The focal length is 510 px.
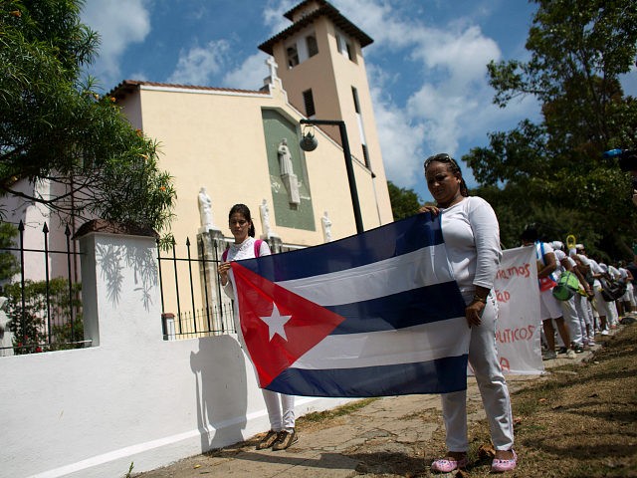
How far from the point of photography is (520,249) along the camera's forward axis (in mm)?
6332

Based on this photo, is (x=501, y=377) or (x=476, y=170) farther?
(x=476, y=170)

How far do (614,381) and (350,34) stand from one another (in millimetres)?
31596

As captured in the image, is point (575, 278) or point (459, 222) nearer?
point (459, 222)

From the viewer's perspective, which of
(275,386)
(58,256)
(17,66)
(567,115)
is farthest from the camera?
(58,256)

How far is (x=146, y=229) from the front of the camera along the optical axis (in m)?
4.90

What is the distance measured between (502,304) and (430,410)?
1744mm

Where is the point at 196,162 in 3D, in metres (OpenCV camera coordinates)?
(-4.17, -2.60, 17.41)

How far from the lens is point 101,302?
171 inches

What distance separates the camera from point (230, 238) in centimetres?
1755

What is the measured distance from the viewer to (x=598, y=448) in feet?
9.80

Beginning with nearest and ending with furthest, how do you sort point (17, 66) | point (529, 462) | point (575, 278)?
point (529, 462)
point (17, 66)
point (575, 278)

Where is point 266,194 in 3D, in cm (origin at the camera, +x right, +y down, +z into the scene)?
(-205, -174, 1997)

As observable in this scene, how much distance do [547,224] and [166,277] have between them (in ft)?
90.1

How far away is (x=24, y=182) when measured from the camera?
13398 mm

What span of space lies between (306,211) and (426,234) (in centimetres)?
1886

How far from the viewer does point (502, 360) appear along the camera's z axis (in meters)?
5.91

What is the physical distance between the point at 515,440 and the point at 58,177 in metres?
4.55

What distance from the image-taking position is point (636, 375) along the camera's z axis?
5.04m

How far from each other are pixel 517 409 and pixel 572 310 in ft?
12.1

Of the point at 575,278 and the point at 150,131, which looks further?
the point at 150,131

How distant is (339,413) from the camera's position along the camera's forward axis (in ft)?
19.0

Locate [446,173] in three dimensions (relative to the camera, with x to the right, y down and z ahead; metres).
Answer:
(0.83, -0.42, 3.29)
